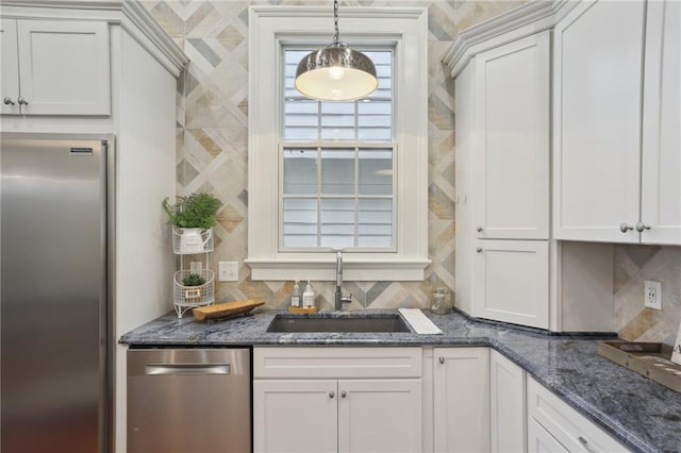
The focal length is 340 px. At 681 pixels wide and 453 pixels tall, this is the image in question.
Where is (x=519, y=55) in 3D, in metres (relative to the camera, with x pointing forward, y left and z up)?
(1.72, -0.91, 0.87)

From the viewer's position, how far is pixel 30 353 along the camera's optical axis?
1494 millimetres

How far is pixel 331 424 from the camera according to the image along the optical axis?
1594mm

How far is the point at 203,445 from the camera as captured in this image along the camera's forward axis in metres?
1.57

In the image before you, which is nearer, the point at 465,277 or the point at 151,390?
the point at 151,390

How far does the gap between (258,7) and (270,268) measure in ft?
5.46

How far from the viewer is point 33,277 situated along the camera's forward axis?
1.49m

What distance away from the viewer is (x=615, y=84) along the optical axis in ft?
4.21

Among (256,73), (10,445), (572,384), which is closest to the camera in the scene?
(572,384)

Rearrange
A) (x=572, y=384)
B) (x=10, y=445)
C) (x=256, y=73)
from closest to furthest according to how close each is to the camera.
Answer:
1. (x=572, y=384)
2. (x=10, y=445)
3. (x=256, y=73)

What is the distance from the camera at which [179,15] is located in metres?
2.21

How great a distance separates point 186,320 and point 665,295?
2.28m

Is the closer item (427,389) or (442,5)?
(427,389)

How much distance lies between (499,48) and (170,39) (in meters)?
1.82

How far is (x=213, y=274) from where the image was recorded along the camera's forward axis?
6.91 ft

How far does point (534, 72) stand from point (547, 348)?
4.30 feet

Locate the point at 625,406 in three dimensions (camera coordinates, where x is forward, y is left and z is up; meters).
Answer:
(1.01, -0.85, -0.54)

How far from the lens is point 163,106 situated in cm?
200

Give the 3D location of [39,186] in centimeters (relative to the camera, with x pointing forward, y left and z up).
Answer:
(149, 132, 18)

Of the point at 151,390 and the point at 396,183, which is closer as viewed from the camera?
the point at 151,390

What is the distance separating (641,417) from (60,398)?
7.16 feet

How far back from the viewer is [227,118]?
7.22 ft

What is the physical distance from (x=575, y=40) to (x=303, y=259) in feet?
5.78
